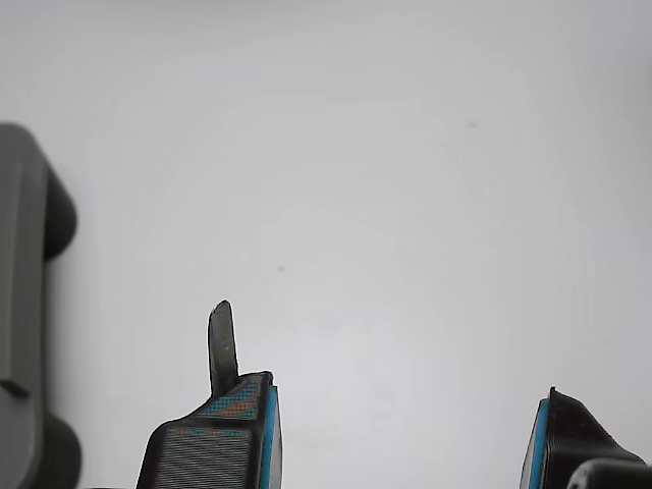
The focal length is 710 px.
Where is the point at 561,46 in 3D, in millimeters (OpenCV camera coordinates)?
(128, -123, 366)

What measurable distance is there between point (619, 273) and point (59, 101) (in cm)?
30.7

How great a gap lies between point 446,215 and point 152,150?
0.484ft

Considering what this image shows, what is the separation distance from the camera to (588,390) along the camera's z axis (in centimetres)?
28.2

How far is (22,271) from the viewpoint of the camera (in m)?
0.244

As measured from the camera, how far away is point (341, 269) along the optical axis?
308 millimetres

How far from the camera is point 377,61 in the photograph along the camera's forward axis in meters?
0.360

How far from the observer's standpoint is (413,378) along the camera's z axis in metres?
0.286

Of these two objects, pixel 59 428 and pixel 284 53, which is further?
pixel 284 53

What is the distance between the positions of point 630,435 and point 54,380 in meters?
0.256

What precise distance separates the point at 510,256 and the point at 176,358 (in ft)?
0.506

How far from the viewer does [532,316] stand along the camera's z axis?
11.71 inches

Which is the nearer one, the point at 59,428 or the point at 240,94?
the point at 59,428

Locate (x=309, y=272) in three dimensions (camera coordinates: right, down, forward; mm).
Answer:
(-12, 5, 308)

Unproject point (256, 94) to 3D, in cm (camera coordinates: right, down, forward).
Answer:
(-4.2, -8.5, 35.1)

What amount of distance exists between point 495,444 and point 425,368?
45 mm

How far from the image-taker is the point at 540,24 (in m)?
0.373

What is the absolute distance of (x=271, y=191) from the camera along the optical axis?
12.83 inches

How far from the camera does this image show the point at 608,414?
0.907ft

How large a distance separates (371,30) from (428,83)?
4.8 cm
